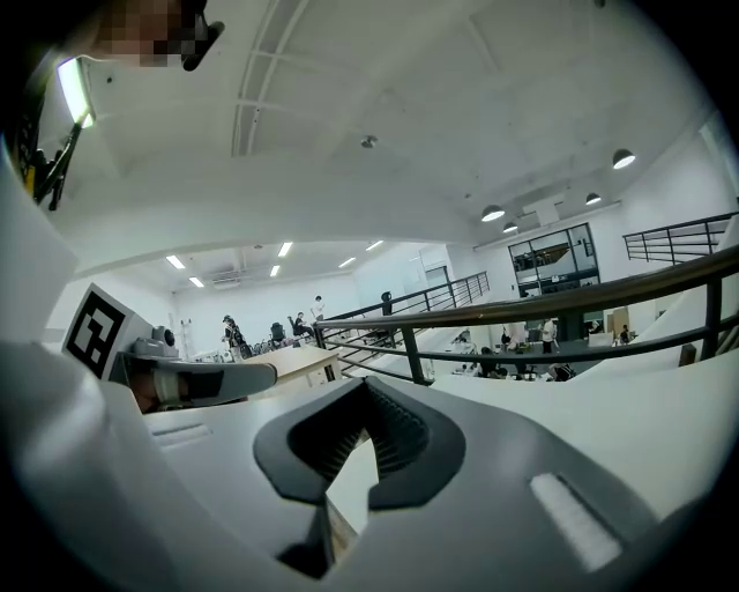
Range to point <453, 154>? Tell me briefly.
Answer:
Depth: 278 cm.
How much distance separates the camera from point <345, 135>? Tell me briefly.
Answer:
Close to 209 cm.
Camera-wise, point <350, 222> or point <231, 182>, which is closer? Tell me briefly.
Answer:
It's point <231, 182>.
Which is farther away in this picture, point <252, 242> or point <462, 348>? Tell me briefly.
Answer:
Probably point <462, 348>.
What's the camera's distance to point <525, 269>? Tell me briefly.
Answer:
570 cm.
